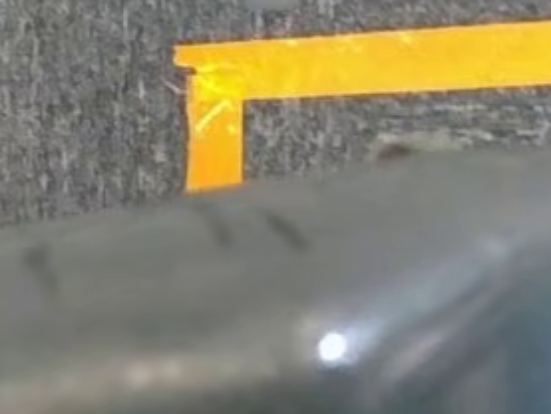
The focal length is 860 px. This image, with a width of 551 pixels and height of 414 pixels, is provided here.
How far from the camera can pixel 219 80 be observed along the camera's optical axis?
556 mm

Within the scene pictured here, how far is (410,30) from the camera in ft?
1.79

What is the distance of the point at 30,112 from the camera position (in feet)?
1.85

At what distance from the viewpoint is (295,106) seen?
553mm

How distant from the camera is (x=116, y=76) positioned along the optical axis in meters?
0.56

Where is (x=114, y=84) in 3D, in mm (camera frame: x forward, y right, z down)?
(560, -107, -81)

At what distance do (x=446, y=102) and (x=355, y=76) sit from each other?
56 millimetres

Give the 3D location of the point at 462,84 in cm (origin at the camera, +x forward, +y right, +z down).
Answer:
(54.7, 10.9, -7.4)

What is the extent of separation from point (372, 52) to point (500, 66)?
0.07m

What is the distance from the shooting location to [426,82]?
548mm

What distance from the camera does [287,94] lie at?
553 mm

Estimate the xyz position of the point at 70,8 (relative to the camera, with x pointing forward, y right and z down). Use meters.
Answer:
(0.560, -0.137, -0.133)

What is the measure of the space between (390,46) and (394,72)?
1.6 cm

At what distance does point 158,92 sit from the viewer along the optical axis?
1.833ft

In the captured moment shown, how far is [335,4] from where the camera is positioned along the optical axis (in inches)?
21.58
